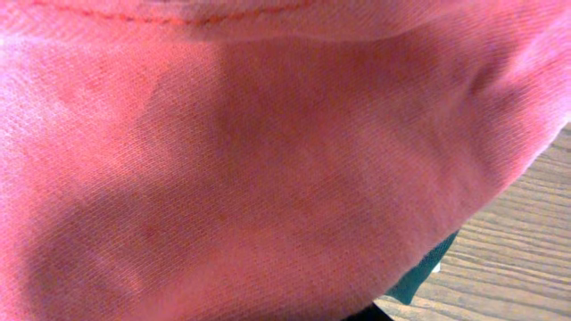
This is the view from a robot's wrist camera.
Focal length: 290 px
Camera-wise, the surface at 233,248 or the surface at 529,304, which is closer?
Answer:
the surface at 233,248
The surface at 233,248 is how far from the surface at 529,304?
Answer:
304 millimeters
Check whether the distance from the camera to the surface at 546,183 exceeds 600 millimeters.
Answer:
no
Let me know the depth of the surface at 527,184.
Answer:
244 millimeters
Using depth, how far is the surface at 543,228 from the surface at 527,184?
Answer:
43 millimeters
At what distance from the camera does the surface at 513,292 appear?
Answer:
247 millimeters
How far off is the surface at 546,247 from whoever took this picture?
Answer:
249 millimeters
Work out how far the surface at 543,228 is from the camera's viewpoint.
Answer:
248 millimeters
